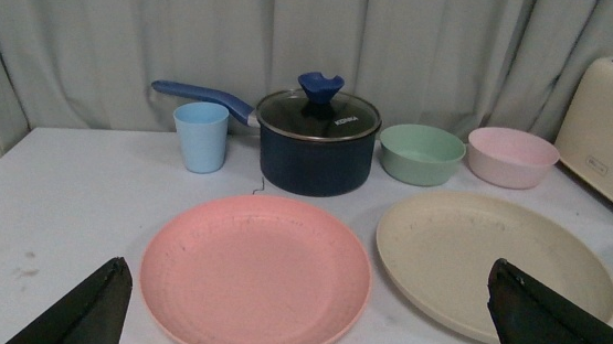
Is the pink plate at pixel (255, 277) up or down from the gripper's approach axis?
down
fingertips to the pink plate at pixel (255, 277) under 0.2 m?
no
